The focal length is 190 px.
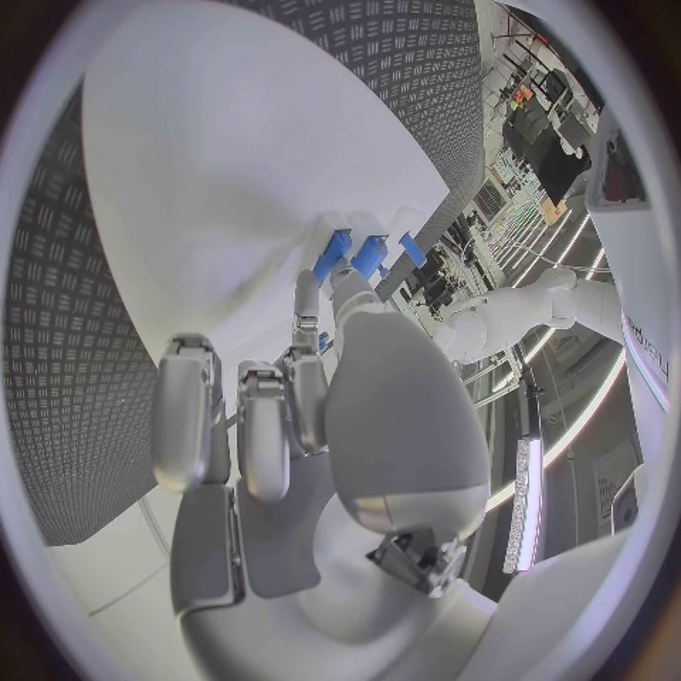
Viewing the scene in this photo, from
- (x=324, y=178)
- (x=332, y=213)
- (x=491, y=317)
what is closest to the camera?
(x=324, y=178)

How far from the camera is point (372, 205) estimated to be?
0.458 ft

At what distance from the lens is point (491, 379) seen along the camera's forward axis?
189.6 cm

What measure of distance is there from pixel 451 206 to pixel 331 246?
0.423 meters

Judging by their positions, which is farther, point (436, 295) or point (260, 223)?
point (436, 295)

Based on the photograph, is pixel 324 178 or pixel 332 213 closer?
pixel 324 178

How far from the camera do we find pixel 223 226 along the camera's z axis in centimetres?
6.9

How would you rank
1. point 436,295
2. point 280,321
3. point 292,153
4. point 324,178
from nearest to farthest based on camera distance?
point 292,153
point 324,178
point 280,321
point 436,295

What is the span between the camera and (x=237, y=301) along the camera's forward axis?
0.113 metres

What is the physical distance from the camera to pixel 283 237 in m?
0.102

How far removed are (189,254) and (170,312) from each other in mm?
29

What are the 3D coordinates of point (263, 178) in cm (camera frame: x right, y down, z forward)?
(-3.0, -5.5, 6.6)

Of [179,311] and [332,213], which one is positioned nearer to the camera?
[179,311]

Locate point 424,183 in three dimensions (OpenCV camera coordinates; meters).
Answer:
(0.102, -0.140, 0.172)

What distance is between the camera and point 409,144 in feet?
0.349

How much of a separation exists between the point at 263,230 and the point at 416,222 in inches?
9.63

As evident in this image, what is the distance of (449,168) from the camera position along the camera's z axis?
184 mm

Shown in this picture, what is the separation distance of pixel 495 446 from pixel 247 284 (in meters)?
2.516

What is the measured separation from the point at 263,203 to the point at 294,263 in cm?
5.4

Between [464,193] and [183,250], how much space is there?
21.56 inches

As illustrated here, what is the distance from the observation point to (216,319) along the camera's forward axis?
0.356 ft

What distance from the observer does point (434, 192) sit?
0.211 m

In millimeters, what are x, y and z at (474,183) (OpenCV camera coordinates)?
(362, -322, 348)
